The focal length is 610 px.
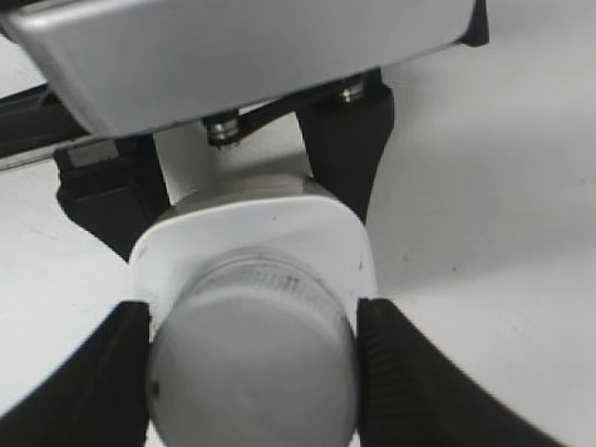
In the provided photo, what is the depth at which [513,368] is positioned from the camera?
23.8cm

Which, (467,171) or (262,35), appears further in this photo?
(467,171)

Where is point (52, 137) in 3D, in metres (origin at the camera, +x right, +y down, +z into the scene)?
(-0.069, -0.024, 0.170)

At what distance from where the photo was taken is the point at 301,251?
130 mm

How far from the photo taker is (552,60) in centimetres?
22.1

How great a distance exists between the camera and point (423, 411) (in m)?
0.082

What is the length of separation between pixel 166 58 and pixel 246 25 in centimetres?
1.2

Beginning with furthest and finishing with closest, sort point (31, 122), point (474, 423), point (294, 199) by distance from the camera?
point (31, 122)
point (294, 199)
point (474, 423)

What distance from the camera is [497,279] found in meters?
0.233

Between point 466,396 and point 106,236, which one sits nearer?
point 466,396

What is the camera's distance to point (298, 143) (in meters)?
0.228

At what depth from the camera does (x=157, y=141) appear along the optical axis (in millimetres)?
229

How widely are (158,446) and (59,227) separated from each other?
0.096m

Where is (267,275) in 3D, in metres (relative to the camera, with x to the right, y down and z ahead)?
(-0.005, 0.009, 0.111)

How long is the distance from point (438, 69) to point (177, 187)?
104 mm

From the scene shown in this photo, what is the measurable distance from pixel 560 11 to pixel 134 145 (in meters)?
0.152

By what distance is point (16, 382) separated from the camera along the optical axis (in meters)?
0.245

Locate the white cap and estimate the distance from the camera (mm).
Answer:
(252, 404), 105 mm
